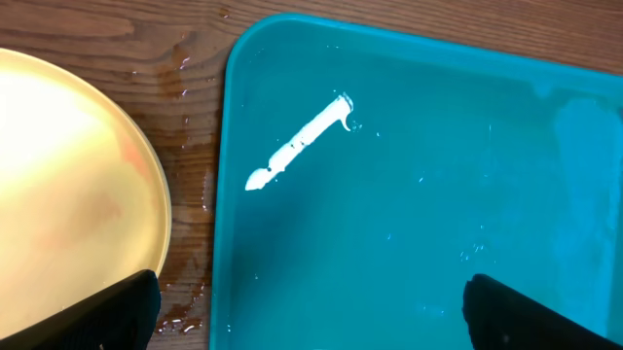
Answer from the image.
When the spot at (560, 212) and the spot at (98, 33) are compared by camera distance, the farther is the spot at (560, 212).
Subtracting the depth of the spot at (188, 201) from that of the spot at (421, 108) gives 4.0 centimeters.
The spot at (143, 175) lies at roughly 19.3 centimeters from the camera.
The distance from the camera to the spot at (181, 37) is 21.2 centimeters.
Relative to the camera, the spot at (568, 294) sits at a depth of 31.0 centimeters.
